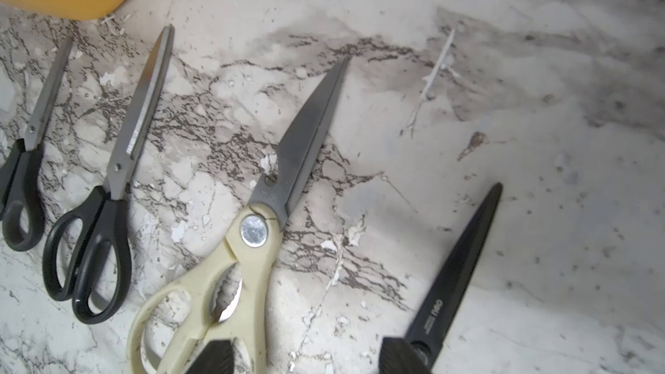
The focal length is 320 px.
Prompt: How far sideways must you move the gripper to be aligned with the small black-handled scissors @ <14, 180>, in cm?
Response: left by 18 centimetres

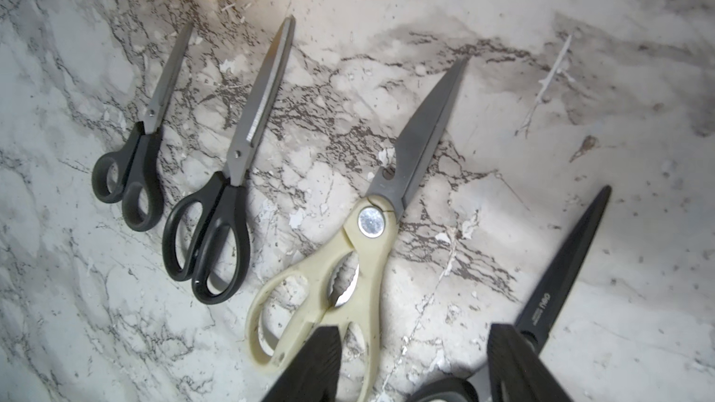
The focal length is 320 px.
Prompt: How far sideways must you move the gripper to be aligned with the black-bladed scissors @ <464, 393>, in cm?
Response: right by 3 centimetres

